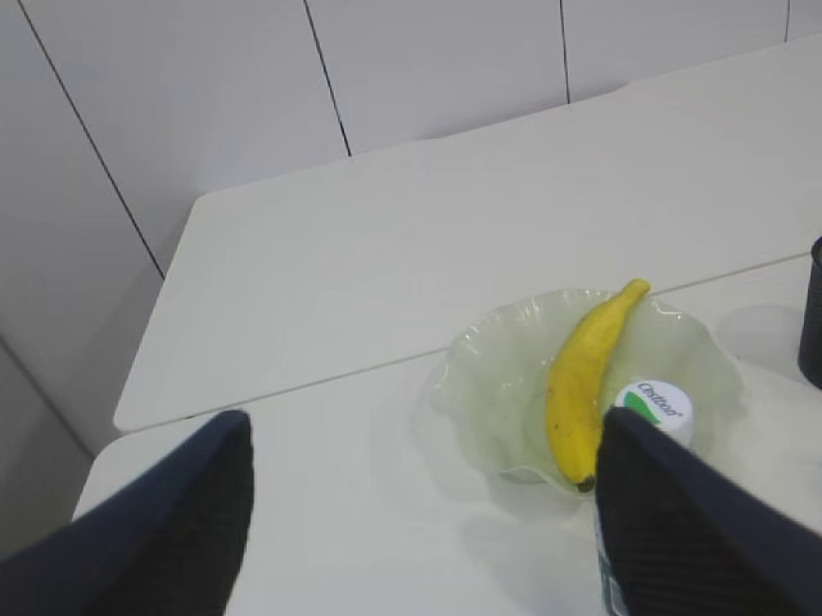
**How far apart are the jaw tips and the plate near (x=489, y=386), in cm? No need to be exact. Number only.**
42

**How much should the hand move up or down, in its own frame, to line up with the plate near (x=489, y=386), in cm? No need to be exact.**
down: 20

